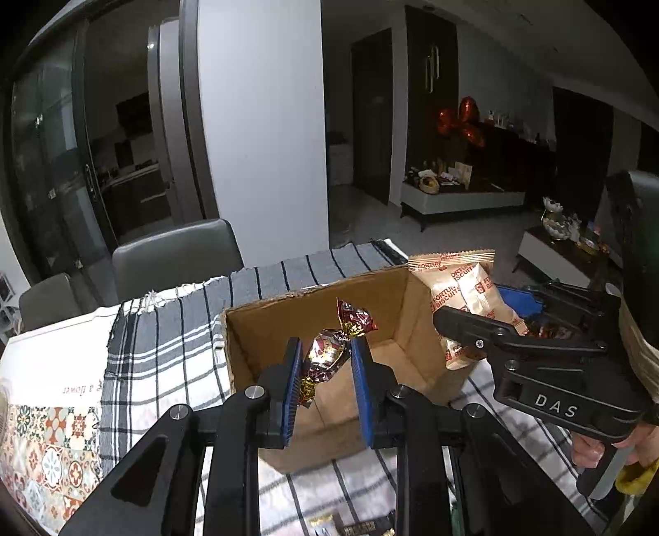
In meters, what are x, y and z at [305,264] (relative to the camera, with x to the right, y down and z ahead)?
(-0.047, -0.036, 0.577)

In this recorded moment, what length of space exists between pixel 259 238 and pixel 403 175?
1677 millimetres

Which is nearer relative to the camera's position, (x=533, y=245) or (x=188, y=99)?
(x=188, y=99)

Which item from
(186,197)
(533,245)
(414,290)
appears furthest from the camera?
(533,245)

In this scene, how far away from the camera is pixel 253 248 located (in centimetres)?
137.6

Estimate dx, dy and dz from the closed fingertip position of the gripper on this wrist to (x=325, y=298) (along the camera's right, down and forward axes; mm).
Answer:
(-1, -15, 149)

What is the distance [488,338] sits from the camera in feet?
0.353

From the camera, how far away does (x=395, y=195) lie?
254.2cm

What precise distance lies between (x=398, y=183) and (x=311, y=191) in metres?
1.496

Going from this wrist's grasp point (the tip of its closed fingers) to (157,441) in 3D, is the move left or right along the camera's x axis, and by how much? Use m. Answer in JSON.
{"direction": "left", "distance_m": 0.049}

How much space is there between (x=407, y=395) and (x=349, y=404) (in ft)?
0.861

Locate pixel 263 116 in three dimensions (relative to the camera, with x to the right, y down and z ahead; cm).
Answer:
(-29.2, -76.2, 97.5)

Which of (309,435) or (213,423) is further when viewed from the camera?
(309,435)

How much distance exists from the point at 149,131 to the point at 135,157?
0.407 metres

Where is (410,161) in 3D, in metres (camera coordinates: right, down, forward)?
(0.814, -1.151, 2.173)

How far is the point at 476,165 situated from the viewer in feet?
7.281

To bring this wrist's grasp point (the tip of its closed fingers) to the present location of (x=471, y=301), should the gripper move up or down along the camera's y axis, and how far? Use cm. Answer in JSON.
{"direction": "up", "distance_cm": 2.2}

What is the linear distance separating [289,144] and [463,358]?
1.232 metres

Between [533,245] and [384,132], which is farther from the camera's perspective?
[384,132]

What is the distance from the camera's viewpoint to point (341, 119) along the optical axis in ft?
9.620

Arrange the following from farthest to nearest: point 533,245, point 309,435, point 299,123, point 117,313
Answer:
point 533,245 → point 299,123 → point 117,313 → point 309,435

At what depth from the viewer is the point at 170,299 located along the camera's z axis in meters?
0.490

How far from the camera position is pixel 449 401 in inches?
11.71

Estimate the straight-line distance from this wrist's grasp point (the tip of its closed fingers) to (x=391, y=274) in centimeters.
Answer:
18.9

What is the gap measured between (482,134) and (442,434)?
2831 millimetres

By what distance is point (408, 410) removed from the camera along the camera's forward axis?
6.9 cm

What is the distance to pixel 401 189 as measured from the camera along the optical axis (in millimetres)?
2397
